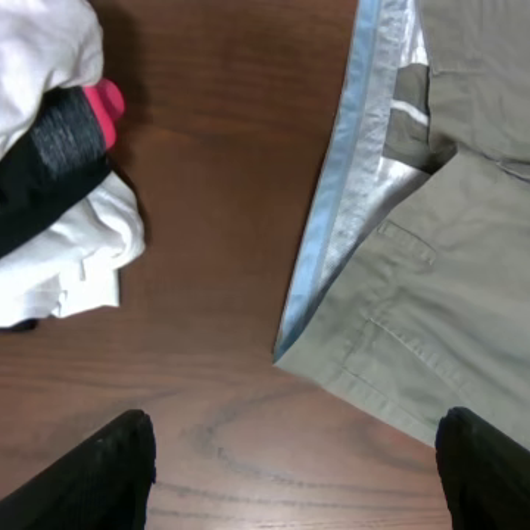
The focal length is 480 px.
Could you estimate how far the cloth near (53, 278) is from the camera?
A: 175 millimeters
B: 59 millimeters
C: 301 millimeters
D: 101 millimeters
C
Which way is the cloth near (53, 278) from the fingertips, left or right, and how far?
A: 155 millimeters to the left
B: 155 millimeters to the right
A
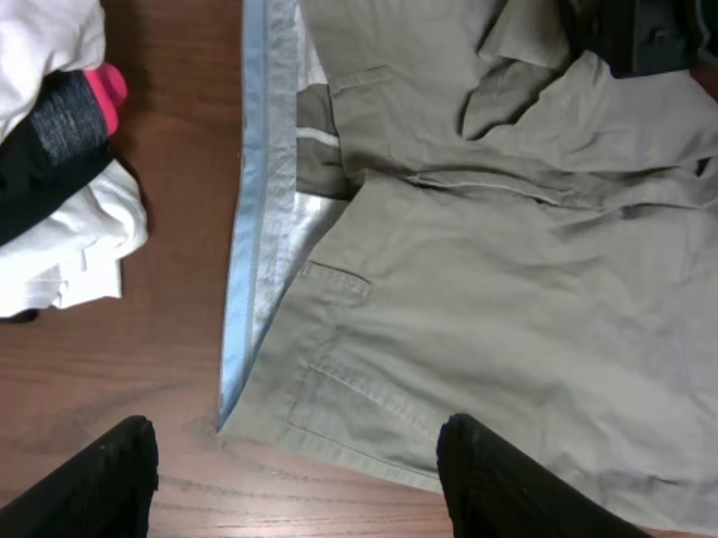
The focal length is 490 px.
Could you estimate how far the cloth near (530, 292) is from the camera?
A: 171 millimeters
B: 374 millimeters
B
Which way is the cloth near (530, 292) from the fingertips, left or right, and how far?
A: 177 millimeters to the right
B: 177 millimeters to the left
A
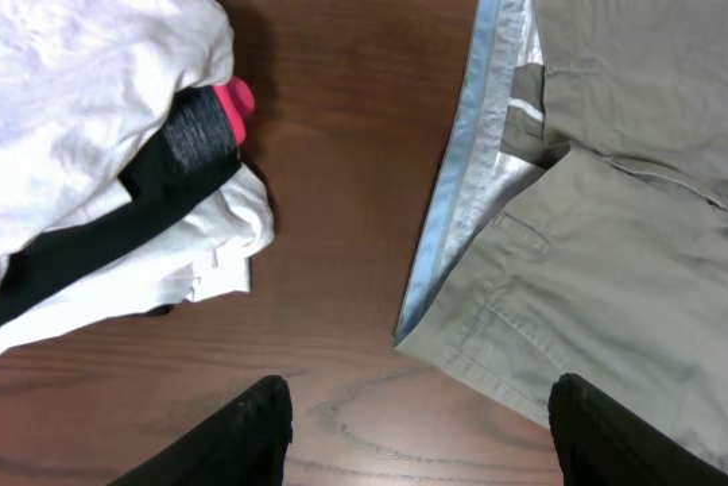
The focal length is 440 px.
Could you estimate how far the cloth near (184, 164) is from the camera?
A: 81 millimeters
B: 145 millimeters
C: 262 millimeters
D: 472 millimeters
C
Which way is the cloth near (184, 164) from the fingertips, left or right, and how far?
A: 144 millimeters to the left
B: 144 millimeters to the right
A
